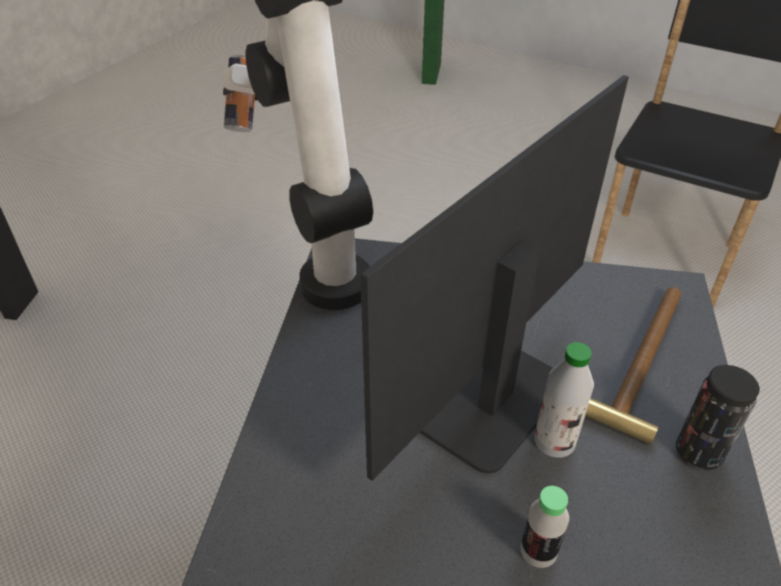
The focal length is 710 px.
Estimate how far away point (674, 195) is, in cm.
275.5
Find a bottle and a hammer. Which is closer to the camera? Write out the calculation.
Bottle: at (545, 527), depth ≈ 78.8 cm
Hammer: at (636, 378), depth ≈ 103.0 cm
Comparison: 78.8 < 103.0
Answer: bottle
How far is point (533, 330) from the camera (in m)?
1.14
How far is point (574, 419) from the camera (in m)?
0.90
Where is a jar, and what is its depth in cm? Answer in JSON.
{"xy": [717, 417], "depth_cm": 87.1}
